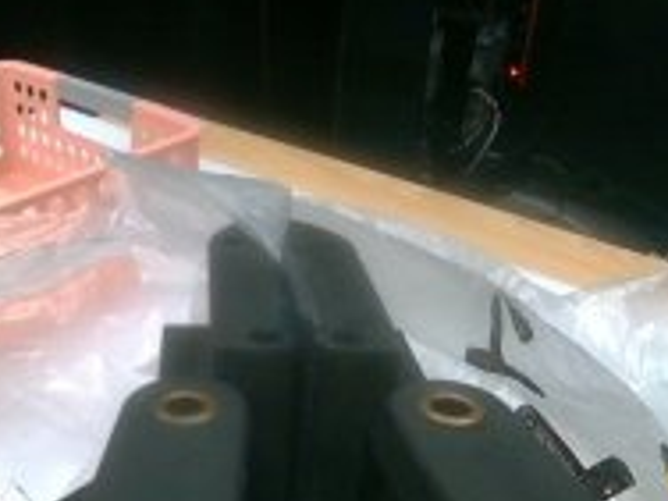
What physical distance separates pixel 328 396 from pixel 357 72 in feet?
5.54

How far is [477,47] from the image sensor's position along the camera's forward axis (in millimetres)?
2028

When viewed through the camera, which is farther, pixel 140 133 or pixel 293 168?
pixel 293 168

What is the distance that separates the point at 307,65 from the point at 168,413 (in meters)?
1.63

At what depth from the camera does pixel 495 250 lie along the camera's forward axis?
19.85 inches

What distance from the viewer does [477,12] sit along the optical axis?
2.01 metres

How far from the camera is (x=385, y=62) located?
174.0cm

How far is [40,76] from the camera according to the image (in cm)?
49.6

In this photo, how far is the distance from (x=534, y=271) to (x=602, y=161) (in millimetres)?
1615

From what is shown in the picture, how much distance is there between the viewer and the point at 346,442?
0.267ft

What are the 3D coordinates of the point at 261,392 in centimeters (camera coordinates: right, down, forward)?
(-0.8, 1.5, 8.1)

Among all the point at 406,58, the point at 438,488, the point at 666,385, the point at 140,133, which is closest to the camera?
the point at 438,488

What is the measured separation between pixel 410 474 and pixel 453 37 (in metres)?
2.04

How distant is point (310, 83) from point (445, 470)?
1.66m

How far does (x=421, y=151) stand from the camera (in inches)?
74.52

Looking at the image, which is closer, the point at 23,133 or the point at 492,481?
the point at 492,481

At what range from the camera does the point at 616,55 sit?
1913 millimetres

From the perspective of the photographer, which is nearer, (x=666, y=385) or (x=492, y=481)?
(x=492, y=481)

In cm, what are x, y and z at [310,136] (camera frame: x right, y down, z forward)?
(-5.8, -25.2, 173.6)

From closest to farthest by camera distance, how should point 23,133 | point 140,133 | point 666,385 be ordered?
point 666,385 → point 140,133 → point 23,133

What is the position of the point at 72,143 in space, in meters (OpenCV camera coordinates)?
(-0.172, -0.070, 0.489)

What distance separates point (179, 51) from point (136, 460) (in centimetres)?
147.0

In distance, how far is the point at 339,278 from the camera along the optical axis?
0.318 ft
